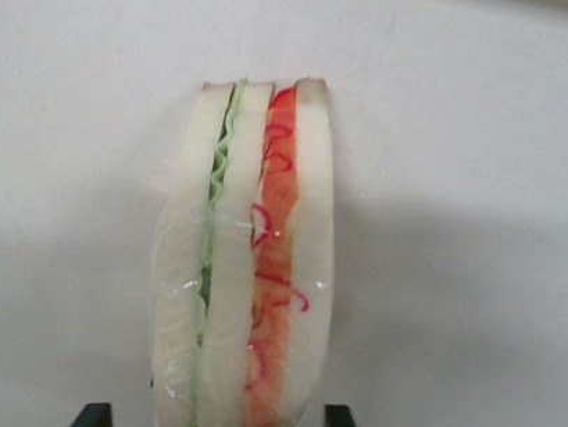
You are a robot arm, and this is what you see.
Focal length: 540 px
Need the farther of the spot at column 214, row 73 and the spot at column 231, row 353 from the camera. The spot at column 214, row 73.
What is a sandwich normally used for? It is eaten as a light meal or snack.
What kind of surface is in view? It is a plain white surface.
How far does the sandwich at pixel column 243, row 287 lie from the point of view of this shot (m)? About 0.149 m.
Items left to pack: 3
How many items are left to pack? There are 3 items left to pack.
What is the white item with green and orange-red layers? A wrapped sandwich.
